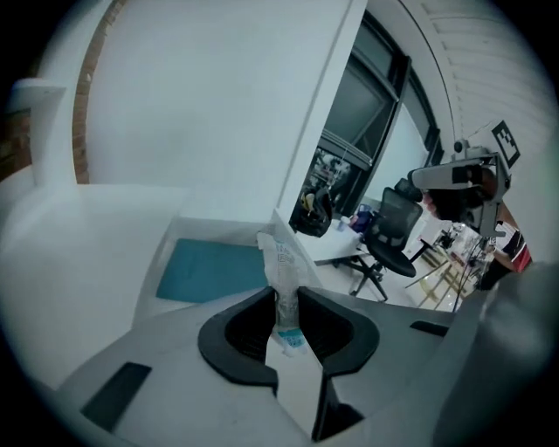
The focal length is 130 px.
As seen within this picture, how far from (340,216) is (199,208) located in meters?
1.50

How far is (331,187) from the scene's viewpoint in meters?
1.51

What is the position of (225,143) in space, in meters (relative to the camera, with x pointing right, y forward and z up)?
(-0.247, 0.495, 0.344)

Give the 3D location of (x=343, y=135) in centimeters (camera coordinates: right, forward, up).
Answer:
(68.1, 124.7, 98.0)

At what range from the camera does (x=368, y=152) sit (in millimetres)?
1197

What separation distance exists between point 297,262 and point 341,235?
126.4 centimetres

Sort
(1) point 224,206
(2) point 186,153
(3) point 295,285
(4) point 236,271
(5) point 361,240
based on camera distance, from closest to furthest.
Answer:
(3) point 295,285
(4) point 236,271
(2) point 186,153
(1) point 224,206
(5) point 361,240

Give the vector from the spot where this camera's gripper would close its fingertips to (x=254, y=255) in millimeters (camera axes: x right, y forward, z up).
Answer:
(-81, 221, -30)

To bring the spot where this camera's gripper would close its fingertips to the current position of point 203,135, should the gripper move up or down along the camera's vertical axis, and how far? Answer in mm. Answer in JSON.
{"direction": "up", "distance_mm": 416}

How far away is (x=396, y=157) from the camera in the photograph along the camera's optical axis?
1.41 m

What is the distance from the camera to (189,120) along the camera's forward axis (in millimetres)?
384

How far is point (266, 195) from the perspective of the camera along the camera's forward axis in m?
0.72

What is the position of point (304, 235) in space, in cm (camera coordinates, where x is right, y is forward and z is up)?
(16.4, 99.5, -9.4)

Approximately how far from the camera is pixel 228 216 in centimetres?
70.1

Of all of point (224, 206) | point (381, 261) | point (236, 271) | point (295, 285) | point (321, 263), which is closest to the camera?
point (295, 285)

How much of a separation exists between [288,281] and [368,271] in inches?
63.89

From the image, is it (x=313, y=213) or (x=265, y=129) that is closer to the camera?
(x=265, y=129)

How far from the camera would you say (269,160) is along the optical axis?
611 millimetres

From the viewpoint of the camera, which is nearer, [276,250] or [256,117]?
[276,250]

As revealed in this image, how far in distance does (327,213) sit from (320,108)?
692mm

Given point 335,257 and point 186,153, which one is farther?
point 335,257

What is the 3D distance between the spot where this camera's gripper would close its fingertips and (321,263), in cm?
143.0

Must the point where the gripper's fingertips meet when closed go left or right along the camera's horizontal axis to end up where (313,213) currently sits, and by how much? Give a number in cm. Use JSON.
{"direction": "right", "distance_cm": 21.0}

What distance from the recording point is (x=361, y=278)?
1414 millimetres

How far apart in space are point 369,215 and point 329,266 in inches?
30.41

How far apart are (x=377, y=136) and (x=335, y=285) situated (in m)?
1.64

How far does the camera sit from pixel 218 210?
0.66 m
